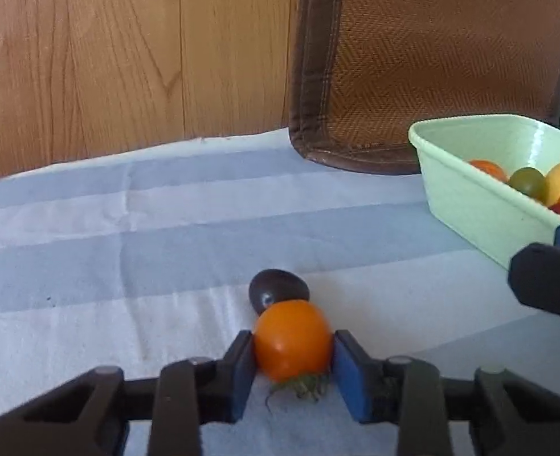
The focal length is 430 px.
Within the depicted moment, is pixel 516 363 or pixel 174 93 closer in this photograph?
pixel 516 363

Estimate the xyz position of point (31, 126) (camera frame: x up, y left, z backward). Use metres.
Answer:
(0.087, 0.212, -0.311)

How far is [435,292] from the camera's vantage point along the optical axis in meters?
0.208

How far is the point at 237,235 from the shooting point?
0.247 meters

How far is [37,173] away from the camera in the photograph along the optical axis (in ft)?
1.056

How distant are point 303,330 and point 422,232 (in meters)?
0.144

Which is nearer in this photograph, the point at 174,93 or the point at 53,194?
the point at 53,194

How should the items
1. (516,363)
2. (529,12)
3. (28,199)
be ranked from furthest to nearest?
(529,12) → (28,199) → (516,363)

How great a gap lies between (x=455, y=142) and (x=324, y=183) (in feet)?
0.340

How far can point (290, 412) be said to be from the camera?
0.148m

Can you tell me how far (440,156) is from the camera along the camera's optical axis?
0.753ft

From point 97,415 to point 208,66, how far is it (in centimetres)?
31.2

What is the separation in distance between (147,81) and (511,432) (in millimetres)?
343

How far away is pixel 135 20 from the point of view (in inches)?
11.52

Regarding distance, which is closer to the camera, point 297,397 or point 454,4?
point 297,397

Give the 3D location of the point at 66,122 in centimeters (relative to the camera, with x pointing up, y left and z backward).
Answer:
(9.0, 18.2, -32.1)

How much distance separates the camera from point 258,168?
334 millimetres

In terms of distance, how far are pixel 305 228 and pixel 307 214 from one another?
16mm

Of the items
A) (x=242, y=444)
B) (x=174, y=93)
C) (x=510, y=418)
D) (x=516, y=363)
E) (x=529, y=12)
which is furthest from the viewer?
(x=529, y=12)

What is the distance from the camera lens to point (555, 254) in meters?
0.103

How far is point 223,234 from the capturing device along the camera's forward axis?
24.8 cm

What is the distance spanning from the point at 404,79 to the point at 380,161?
101 millimetres

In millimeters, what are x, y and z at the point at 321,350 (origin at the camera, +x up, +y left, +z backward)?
(-41, -14, -140)
